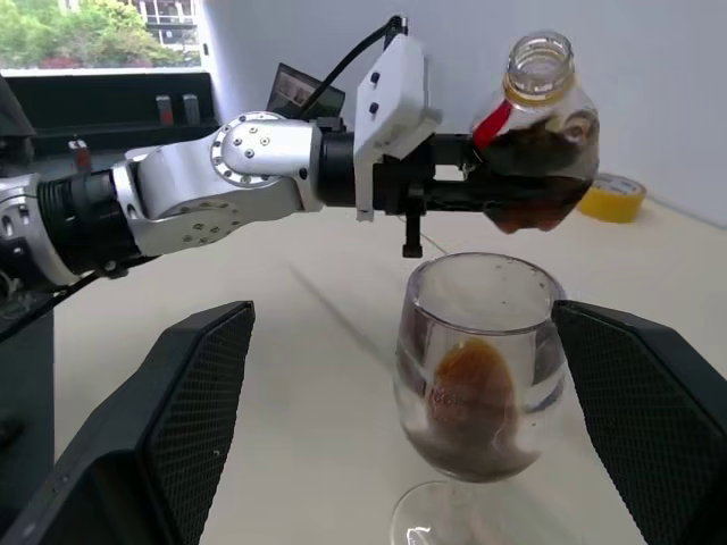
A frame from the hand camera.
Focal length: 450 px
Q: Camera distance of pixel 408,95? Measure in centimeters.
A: Roughly 19.8 centimeters.
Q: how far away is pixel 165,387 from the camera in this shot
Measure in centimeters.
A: 6.4 centimeters or so.
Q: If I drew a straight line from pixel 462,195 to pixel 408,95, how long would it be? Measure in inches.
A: I get 3.3 inches.
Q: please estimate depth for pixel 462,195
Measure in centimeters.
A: It's roughly 26.4 centimeters from the lens.
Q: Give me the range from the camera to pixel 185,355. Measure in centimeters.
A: Maybe 7.0 centimeters.
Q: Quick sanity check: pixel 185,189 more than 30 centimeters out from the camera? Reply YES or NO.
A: NO
